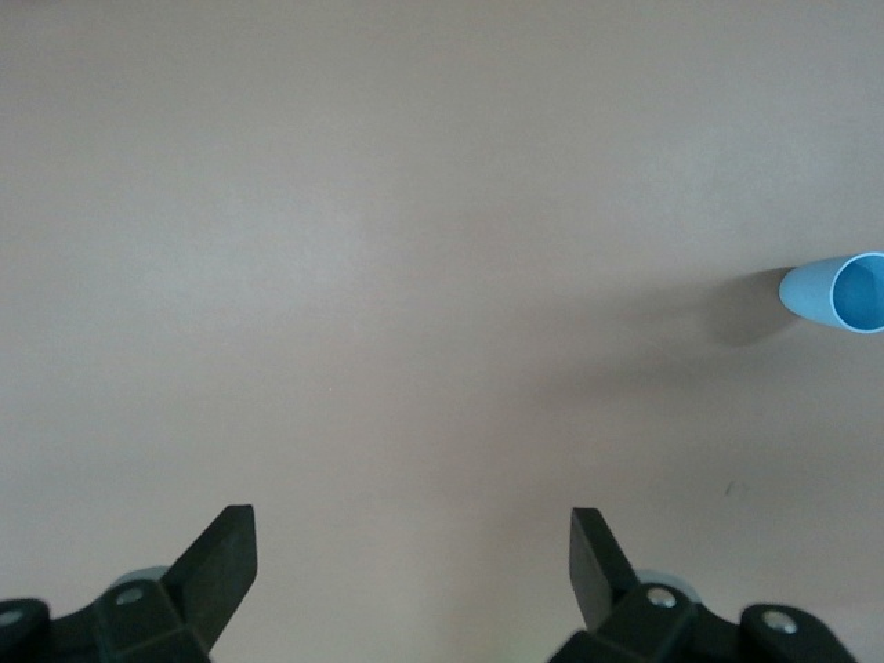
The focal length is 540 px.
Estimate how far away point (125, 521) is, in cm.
66.1
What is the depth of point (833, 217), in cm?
60.2
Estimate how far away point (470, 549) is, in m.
0.658
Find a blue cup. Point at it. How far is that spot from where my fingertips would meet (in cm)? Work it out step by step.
Where the fingertips would meet: pixel (412, 539), depth ≈ 16.4 cm
Blue cup: pixel (858, 296), depth ≈ 57.1 cm
Ahead = object depth - fingertip depth = 57.1 - 16.4 = 40.7 cm
Right of the fingertips ≈ 45.4 cm
Down from the fingertips ≈ -10.7 cm
Straight-line distance = √(ahead² + right² + down²) = √(40.7² + 45.4² + (-10.7)²) = 61.9 cm
